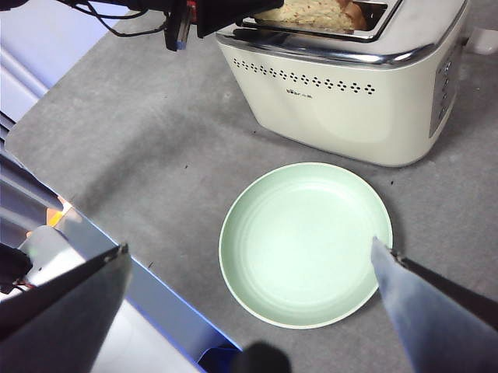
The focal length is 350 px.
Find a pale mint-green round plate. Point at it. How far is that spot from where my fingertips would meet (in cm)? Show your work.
Where the fingertips would meet: pixel (254, 253), depth: about 13.4 cm
Pale mint-green round plate: pixel (305, 243), depth: about 41.7 cm
Ahead = object depth - fingertip depth = 41.7 - 13.4 = 28.3 cm
Right of the fingertips: about 6.0 cm
Down from the fingertips: about 4.3 cm
Straight-line distance = sqrt(ahead^2 + right^2 + down^2) = sqrt(28.3^2 + 6.0^2 + 4.3^2) = 29.2 cm
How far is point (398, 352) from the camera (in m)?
0.337
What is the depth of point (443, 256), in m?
0.365
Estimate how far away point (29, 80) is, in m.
1.262
